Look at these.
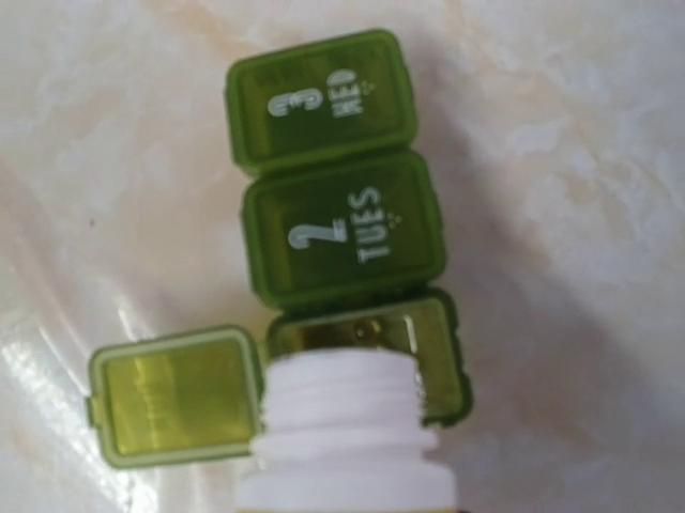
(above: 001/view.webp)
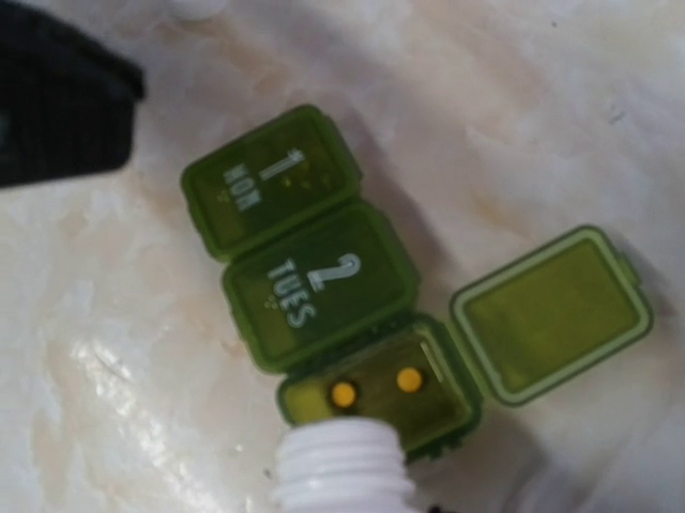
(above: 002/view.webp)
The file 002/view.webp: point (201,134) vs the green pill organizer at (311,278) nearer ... The green pill organizer at (311,278).
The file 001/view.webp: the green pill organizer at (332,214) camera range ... 11.3 cm.
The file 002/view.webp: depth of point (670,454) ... 12.0 cm.
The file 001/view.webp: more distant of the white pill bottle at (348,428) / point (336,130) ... Point (336,130).
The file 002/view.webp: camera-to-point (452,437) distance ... 11.0 cm.
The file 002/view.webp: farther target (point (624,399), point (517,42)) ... Point (517,42).
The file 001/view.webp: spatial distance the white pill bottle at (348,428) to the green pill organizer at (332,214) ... 5.1 cm.
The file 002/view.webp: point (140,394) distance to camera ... 14.6 cm.
